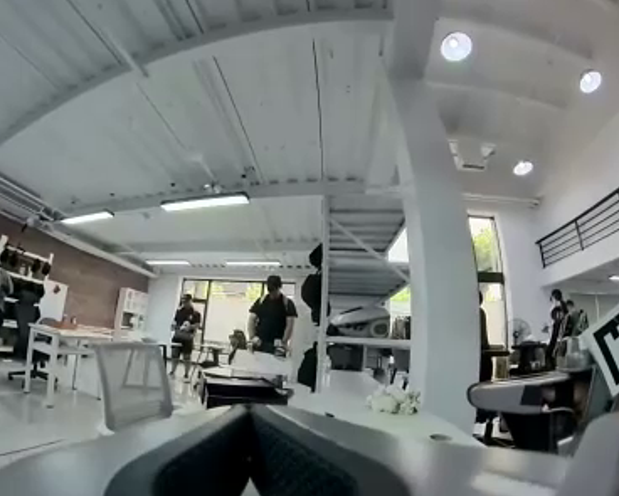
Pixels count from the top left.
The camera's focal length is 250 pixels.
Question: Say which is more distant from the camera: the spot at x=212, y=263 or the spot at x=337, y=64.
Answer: the spot at x=212, y=263

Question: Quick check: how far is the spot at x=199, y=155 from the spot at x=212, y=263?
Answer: 2.91m

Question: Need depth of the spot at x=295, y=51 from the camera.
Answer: 1.71m

